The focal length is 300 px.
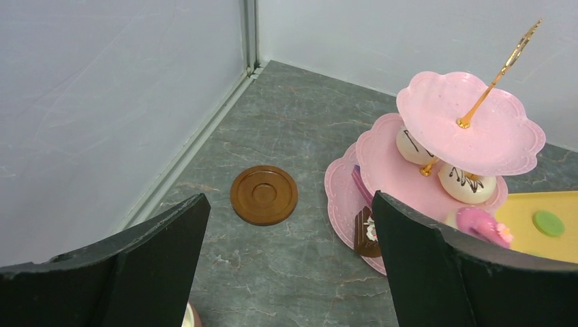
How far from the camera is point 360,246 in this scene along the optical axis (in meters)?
0.411

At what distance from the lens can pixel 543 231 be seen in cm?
48.1

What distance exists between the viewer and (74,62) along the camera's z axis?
32.7 cm

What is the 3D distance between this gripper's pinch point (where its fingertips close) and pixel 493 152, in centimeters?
26.6

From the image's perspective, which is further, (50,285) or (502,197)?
(502,197)

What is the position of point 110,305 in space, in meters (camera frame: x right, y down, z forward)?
(-0.043, 0.034, 0.069)

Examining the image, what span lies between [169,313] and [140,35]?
16.19 inches

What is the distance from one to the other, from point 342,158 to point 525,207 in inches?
12.97

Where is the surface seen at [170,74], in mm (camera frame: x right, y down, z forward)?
(-205, -149, 486)

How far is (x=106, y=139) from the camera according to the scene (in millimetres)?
406

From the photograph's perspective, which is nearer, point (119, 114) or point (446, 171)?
point (446, 171)

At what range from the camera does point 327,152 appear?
1.824 ft

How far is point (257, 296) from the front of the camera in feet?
1.297

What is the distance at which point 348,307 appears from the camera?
0.395m

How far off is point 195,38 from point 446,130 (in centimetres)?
43.6

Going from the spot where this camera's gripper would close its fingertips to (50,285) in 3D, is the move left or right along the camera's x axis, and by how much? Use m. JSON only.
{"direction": "left", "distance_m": 0.042}

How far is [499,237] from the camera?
317 millimetres

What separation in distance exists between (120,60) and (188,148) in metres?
0.234

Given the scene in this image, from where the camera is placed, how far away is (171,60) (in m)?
0.477

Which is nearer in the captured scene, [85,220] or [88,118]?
[88,118]

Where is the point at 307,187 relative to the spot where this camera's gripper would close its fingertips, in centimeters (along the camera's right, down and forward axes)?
(2.5, 2.1, 35.5)

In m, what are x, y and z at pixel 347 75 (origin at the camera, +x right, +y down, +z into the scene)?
(0.125, -0.206, 0.684)

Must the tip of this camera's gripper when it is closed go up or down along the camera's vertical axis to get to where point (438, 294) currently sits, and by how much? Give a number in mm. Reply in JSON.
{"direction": "down", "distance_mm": 19}

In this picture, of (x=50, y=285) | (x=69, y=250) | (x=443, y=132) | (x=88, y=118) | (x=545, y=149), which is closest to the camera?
(x=50, y=285)

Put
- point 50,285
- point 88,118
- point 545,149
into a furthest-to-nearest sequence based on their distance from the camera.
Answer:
point 545,149 > point 88,118 > point 50,285

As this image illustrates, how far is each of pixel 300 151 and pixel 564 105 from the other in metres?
0.515

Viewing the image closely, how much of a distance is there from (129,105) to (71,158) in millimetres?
107
